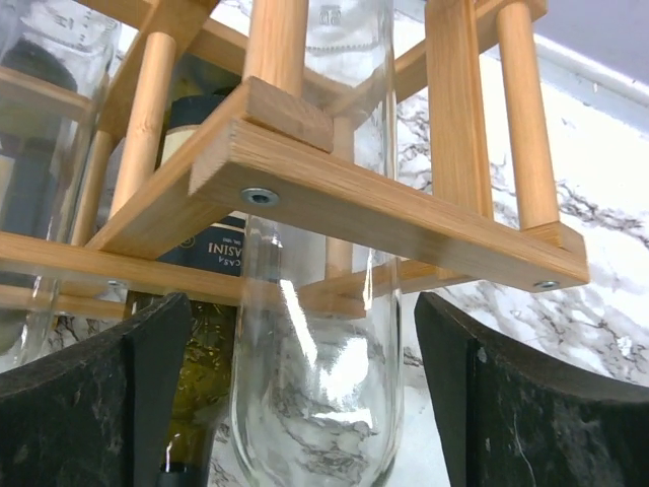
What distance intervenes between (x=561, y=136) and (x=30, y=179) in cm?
35.7

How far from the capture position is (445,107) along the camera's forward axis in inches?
6.67

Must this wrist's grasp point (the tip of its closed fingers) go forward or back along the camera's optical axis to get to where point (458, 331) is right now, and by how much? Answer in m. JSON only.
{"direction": "back", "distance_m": 0.043}

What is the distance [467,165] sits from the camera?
6.07 inches

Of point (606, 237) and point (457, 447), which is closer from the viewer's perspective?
point (457, 447)

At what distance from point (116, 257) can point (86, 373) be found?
0.080m

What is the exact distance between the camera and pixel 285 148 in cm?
8.0

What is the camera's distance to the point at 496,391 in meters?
0.084

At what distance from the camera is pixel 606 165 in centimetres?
31.5

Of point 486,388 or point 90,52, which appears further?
point 90,52

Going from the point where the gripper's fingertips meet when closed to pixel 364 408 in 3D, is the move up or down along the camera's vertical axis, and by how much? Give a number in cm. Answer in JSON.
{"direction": "down", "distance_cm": 3.2}

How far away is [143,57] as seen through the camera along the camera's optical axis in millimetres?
193

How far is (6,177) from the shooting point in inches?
9.71

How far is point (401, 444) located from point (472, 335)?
0.661 ft

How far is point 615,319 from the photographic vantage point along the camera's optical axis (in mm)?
281

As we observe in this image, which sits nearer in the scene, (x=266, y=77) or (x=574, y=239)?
(x=266, y=77)

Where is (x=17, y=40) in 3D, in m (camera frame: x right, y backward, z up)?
(-0.166, -0.234, 0.110)

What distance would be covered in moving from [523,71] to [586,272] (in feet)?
0.251

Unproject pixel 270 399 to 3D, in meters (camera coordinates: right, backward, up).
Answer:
(-0.017, -0.134, -0.048)

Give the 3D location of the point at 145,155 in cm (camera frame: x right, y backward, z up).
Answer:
(-7.2, -17.6, 3.5)

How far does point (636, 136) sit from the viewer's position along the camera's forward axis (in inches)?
12.61

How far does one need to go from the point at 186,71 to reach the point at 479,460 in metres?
0.229

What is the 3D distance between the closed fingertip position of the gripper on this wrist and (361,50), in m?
0.099

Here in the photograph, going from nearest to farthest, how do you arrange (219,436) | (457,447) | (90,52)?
(457,447) < (90,52) < (219,436)

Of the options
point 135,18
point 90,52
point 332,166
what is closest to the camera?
point 332,166

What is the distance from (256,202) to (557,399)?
0.061 metres

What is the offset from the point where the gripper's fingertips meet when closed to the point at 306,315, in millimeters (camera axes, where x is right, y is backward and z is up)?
(1, 10, -3)
